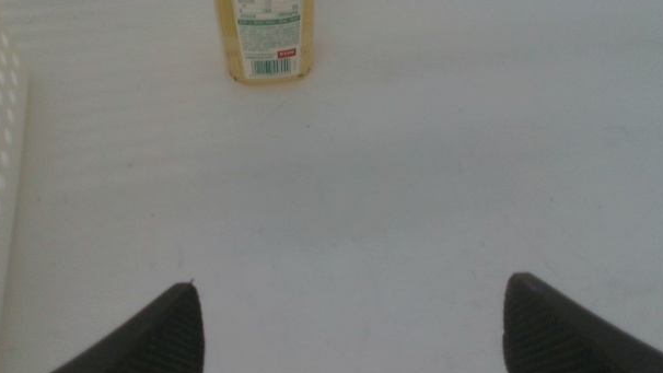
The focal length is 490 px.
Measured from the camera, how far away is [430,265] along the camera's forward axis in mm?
277

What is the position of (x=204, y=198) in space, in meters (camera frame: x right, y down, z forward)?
(-0.075, 0.007, 0.295)

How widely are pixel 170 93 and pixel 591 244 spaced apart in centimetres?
28.4

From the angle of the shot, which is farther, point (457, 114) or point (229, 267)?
point (457, 114)

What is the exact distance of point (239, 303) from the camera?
10.27 inches

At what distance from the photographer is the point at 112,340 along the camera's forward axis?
0.088m

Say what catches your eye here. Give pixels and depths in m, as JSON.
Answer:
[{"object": "yellow bottle", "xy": [265, 36], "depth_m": 0.298}]

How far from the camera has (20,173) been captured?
0.980 ft

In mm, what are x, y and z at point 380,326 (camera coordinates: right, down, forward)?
(25, 73, 257)

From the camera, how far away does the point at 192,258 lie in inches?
10.76

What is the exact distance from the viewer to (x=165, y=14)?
0.383 metres

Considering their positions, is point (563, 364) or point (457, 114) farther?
point (457, 114)

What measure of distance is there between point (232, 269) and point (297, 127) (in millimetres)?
106

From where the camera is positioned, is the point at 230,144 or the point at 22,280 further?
the point at 230,144

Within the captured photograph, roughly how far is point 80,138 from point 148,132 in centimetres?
4.1

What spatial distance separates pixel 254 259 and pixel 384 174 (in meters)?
0.097

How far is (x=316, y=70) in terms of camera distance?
35.8 cm

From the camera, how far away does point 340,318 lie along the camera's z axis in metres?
0.259
